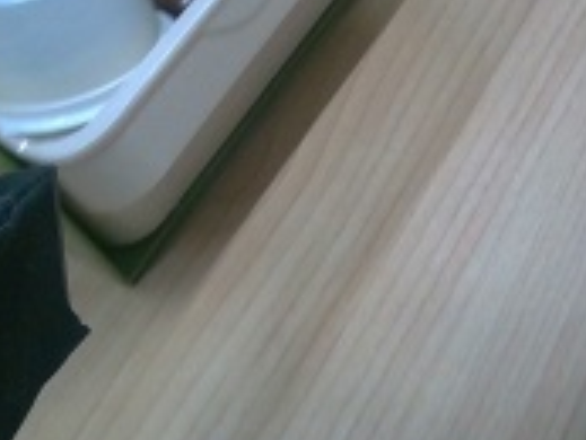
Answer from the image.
measured distance the white inner tray at [245, 35] to pixel [469, 137] - 6.3 centimeters
measured depth of pixel [425, 62] - 21.1 centimeters
depth reading for pixel [69, 204] - 16.2 centimeters
the white inner tray at [245, 35] vs pixel [154, 346] closest - The white inner tray at [245, 35]
measured depth of pixel [326, 110] - 21.8 centimeters
nearer to lens (pixel [550, 299] / pixel [469, 137]) - Pixel [550, 299]
lens-to-pixel [462, 319] distance - 15.9 centimeters
